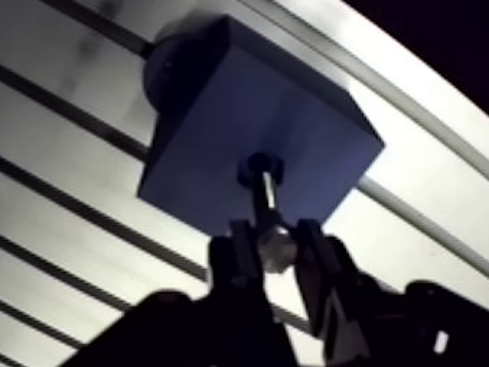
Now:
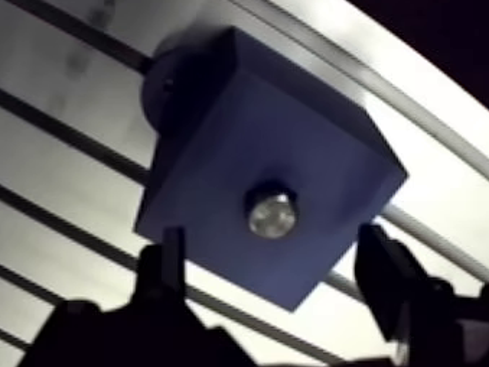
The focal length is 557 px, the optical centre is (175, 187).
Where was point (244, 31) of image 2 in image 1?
[237, 19]
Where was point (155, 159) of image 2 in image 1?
[155, 136]
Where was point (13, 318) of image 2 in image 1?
[20, 293]
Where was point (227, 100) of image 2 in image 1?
[224, 78]
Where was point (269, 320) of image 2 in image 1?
hidden
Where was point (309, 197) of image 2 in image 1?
[294, 167]
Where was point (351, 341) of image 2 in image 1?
hidden
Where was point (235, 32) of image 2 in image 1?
[229, 20]
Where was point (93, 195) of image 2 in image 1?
[97, 172]
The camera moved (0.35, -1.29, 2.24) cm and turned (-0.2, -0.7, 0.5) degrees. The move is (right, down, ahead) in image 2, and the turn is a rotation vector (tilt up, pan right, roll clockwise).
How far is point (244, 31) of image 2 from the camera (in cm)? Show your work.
In image 1: (237, 19)
Lens distortion: too large to triangulate
Depth ≈ 23.9 cm
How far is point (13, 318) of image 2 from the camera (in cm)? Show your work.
In image 1: (20, 293)
Lens distortion: too large to triangulate
Depth ≈ 32.9 cm
